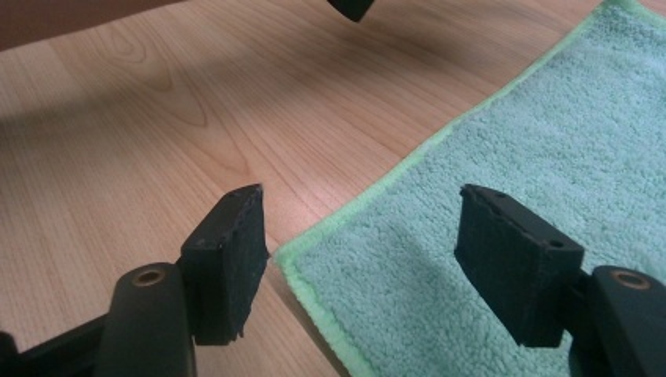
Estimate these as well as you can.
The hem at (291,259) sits 5 in from the camera.
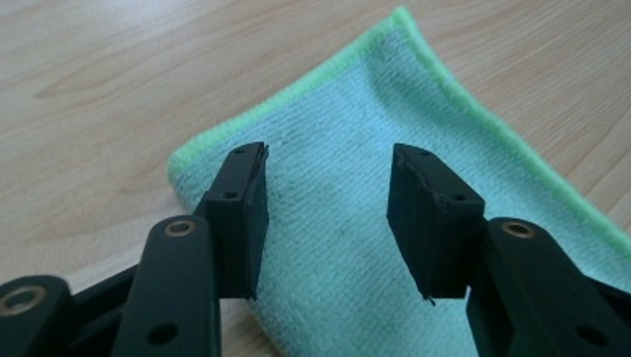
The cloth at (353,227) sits 5 in from the camera.
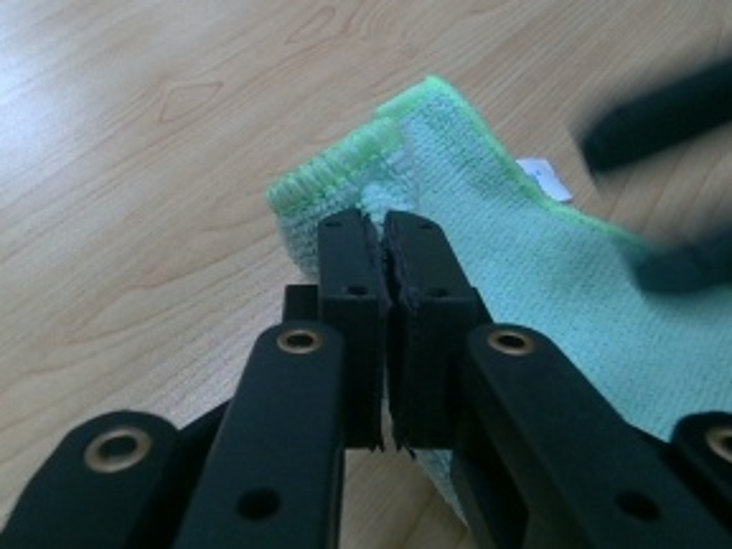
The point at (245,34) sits 9 in from the camera.
